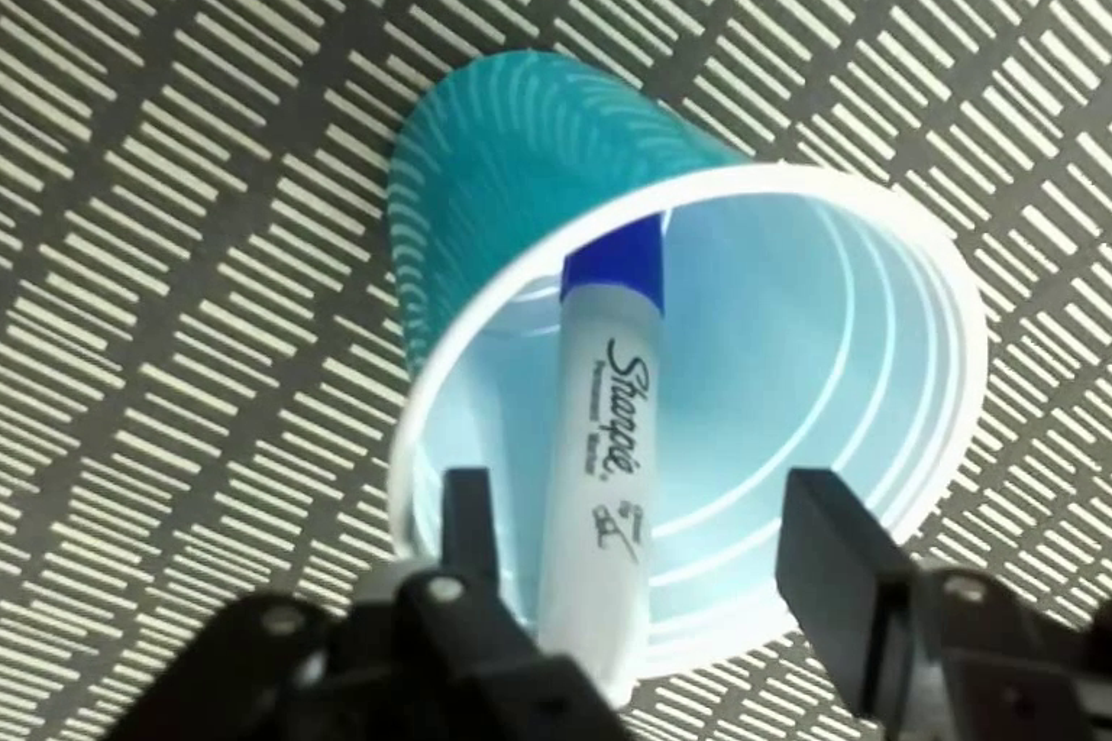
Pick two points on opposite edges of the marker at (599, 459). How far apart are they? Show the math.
Actual span ≈ 1.8 cm
Edge pixels: (554, 456), (655, 464)
Span in the image = √((655 - 554)² + (464 - 456)²) = 101 px
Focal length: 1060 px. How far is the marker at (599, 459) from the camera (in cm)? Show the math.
Distance = focal length × actual span / span in the image = 1060 × 1.8 / 101 = 18.9 cm
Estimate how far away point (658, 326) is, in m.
0.21
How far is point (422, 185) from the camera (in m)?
0.22
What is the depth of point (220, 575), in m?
0.31
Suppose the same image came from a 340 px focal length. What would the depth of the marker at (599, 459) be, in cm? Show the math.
Distance = focal length × actual span / span in the image = 340 × 1.8 / 101 = 6.1 cm
